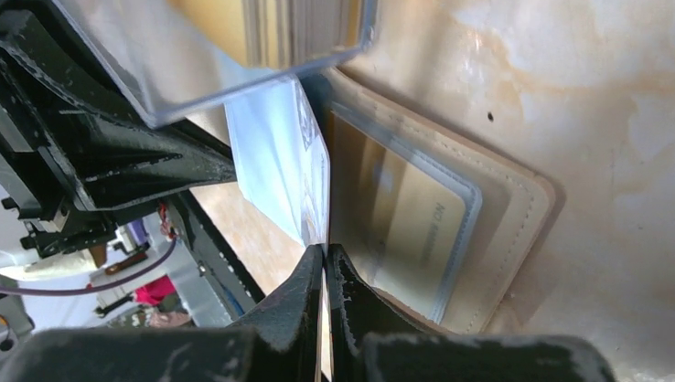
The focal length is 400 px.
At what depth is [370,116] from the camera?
12.5 centimetres

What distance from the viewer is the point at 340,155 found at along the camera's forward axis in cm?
14.7

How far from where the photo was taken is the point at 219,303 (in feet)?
1.636

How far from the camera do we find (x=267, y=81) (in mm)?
102

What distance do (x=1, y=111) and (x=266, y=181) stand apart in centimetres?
10.9

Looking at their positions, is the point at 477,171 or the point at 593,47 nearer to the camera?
the point at 593,47

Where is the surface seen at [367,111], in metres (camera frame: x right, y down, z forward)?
(0.009, -0.025, 0.126)

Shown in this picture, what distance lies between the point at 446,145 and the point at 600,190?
0.124 feet

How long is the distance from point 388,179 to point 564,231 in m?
0.057

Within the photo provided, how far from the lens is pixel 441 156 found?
0.354 feet

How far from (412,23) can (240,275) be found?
12.52 inches

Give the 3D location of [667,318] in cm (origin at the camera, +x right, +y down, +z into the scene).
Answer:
(6.5, 2.5, 7.6)

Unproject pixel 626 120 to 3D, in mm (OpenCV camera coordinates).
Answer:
(51, -12, 69)

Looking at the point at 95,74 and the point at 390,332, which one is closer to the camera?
the point at 390,332

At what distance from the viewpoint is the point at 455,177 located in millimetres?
107

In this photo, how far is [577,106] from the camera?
0.245ft

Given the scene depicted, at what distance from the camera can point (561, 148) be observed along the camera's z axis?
0.080 metres

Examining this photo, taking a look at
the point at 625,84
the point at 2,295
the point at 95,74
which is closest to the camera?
the point at 625,84

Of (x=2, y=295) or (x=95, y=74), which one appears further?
(x=2, y=295)

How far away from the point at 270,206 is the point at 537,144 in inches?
5.70

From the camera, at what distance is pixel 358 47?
0.368ft

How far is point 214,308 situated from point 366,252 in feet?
1.494

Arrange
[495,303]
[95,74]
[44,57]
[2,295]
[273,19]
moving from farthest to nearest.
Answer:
[2,295]
[95,74]
[44,57]
[495,303]
[273,19]
